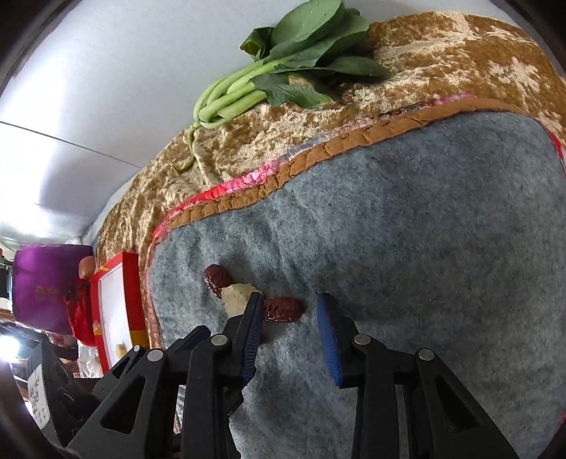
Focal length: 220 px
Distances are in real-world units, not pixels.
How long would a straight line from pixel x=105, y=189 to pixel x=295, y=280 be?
The distance separating pixel x=105, y=189 and pixel x=295, y=280 is roughly 489 mm.
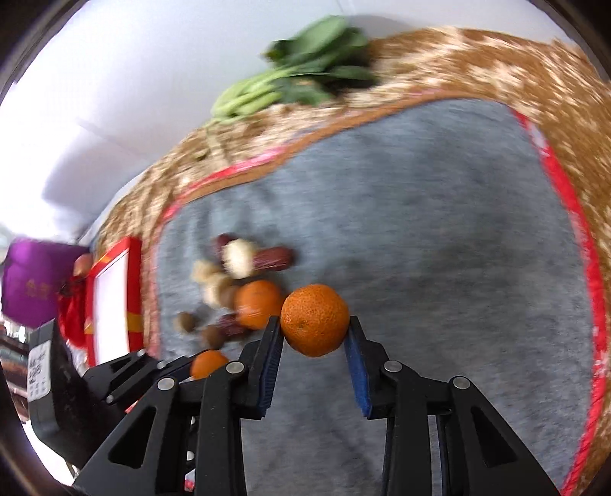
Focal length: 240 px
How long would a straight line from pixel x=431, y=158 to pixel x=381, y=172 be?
The distance separating pixel x=431, y=158 and pixel x=381, y=172 is roughly 36 mm.
